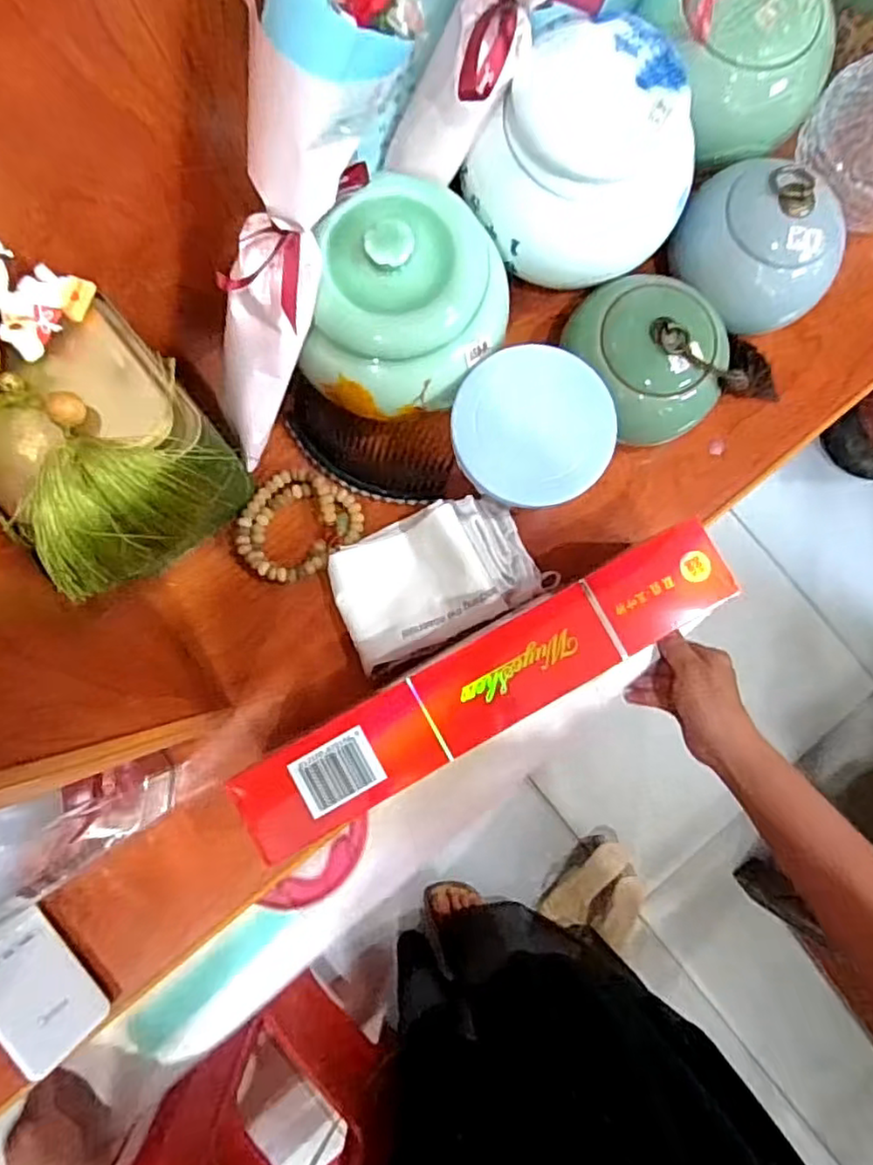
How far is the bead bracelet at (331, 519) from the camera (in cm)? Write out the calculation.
Edge pixels: (233, 526), (365, 526)
Real size: about 8.5 cm
Size in the image = 365 - 233 = 132 px
Focal length: about 660 px
Depth = focal length * real size / size in the image = 660 * 8.5 / 132 = 42.5 cm
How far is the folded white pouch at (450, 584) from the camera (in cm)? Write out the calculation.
Edge pixels: (342, 622), (519, 535)
Real size: about 12.6 cm
Size in the image = sqrt((519 - 342)^2 + (622 - 535)^2) = 197 px
Depth = focal length * real size / size in the image = 660 * 12.6 / 197 = 42.2 cm
